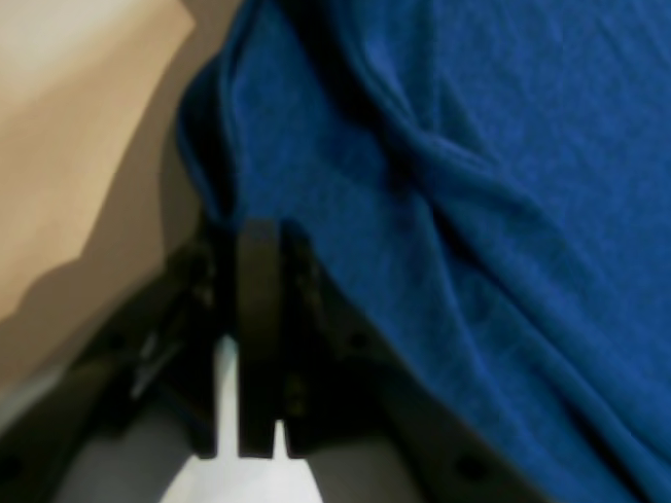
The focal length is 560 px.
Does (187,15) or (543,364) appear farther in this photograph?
(543,364)

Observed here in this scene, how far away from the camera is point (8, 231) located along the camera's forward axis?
102 mm

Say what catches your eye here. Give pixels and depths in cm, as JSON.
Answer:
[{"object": "shirt", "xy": [553, 218], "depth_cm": 19.0}]

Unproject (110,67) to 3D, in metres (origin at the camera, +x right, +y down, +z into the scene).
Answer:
(-0.049, -0.040, 0.117)

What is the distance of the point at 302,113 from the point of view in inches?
5.56

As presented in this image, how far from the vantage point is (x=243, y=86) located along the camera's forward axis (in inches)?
5.15

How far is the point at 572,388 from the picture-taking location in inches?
7.24

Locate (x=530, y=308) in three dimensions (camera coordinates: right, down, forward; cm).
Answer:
(5.7, 1.7, 17.8)

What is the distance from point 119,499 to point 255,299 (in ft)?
0.133

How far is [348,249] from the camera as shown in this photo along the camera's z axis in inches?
5.76

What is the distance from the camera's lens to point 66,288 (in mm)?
108

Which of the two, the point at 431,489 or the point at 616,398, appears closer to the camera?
the point at 431,489

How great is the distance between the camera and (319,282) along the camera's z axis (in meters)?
0.098

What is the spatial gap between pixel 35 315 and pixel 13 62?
0.051 m

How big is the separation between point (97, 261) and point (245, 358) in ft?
0.134

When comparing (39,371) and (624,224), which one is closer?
(39,371)

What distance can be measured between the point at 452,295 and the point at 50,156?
10.7 centimetres

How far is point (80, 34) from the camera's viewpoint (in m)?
0.114
